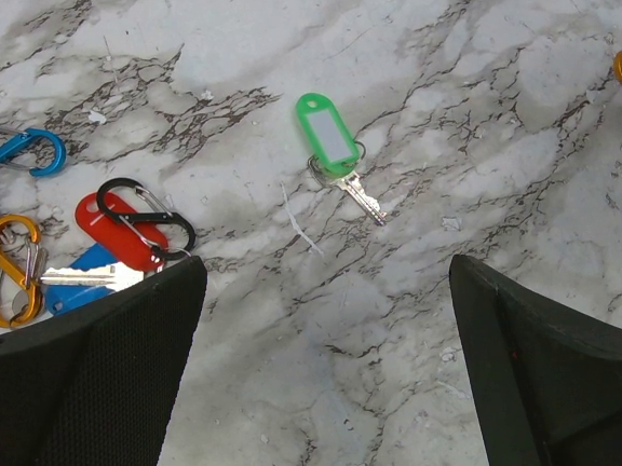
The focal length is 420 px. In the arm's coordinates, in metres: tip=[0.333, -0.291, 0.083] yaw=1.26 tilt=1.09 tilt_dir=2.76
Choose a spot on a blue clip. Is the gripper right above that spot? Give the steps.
Blue clip: pixel (30, 151)
Where the gripper would land: (315, 276)
Offset right in the image ≈ -0.140 m
Offset up in the image ≈ 0.061 m
Image right, in the arm's axes = (cos(yaw), sin(yaw)) = (cos(1.26), sin(1.26)) = (0.306, 0.952)
Image up, in the arm's axes = (-sin(yaw), cos(yaw)) = (-0.952, 0.306)
Move = offset right * image right + offset up * image up = -0.140 * (0.306, 0.952) + 0.061 * (-0.952, 0.306) = (-0.101, -0.115) m
Goal = tip + move = (0.333, -0.291) + (-0.101, -0.115) = (0.232, -0.406) m
Length of the move = sqrt((-0.101)^2 + (-0.115)^2) = 0.153 m
Lined up (within 0.02 m)? 0.153 >= 0.02, so no
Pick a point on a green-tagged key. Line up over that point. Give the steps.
Green-tagged key: pixel (329, 141)
Where the gripper would land: (315, 276)
Offset right in the image ≈ 0.006 m
Offset up in the image ≈ 0.069 m
Image right, in the arm's axes = (cos(yaw), sin(yaw)) = (cos(1.26), sin(1.26)) = (0.306, 0.952)
Image up, in the arm's axes = (-sin(yaw), cos(yaw)) = (-0.952, 0.306)
Move = offset right * image right + offset up * image up = 0.006 * (0.306, 0.952) + 0.069 * (-0.952, 0.306) = (-0.064, 0.027) m
Goal = tip + move = (0.333, -0.291) + (-0.064, 0.027) = (0.269, -0.264) m
Length of the move = sqrt((-0.064)^2 + 0.027^2) = 0.069 m
Lined up before moving (within 0.02 m)? 0.069 >= 0.02, so no
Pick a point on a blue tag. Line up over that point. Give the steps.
Blue tag: pixel (77, 296)
Where the gripper would land: (315, 276)
Offset right in the image ≈ -0.110 m
Offset up in the image ≈ -0.009 m
Image right, in the arm's axes = (cos(yaw), sin(yaw)) = (cos(1.26), sin(1.26)) = (0.306, 0.952)
Image up, in the arm's axes = (-sin(yaw), cos(yaw)) = (-0.952, 0.306)
Move = offset right * image right + offset up * image up = -0.110 * (0.306, 0.952) + (-0.009) * (-0.952, 0.306) = (-0.025, -0.107) m
Goal = tip + move = (0.333, -0.291) + (-0.025, -0.107) = (0.308, -0.398) m
Length of the move = sqrt((-0.025)^2 + (-0.107)^2) = 0.110 m
Lined up before moving (within 0.02 m)? 0.110 >= 0.02, so no
